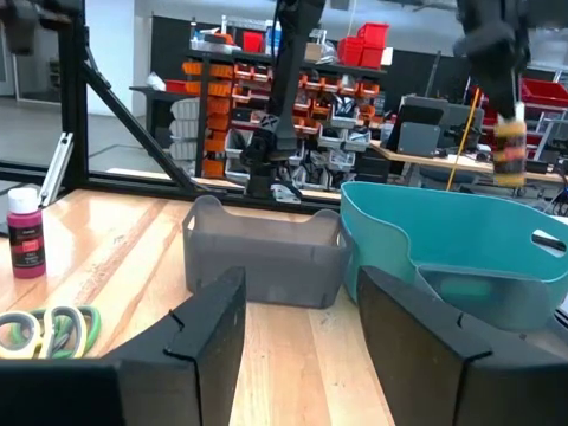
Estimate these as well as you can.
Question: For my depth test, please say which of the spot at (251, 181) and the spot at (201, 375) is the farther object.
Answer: spot at (251, 181)

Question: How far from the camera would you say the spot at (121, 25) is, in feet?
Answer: 15.0

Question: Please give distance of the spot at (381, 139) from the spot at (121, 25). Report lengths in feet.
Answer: 12.5

